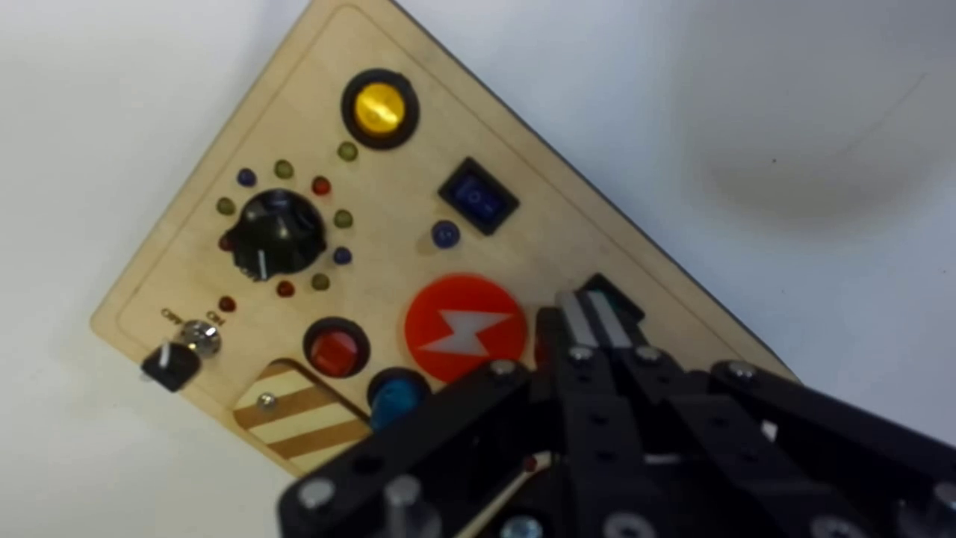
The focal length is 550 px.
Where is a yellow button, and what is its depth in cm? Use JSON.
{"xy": [379, 103], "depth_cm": 15.5}
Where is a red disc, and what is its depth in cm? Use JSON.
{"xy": [466, 326], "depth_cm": 17.6}
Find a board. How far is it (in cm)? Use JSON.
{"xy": [459, 226], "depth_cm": 16.7}
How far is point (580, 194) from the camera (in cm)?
16.2
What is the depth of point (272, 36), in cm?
18.0
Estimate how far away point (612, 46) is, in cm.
17.3
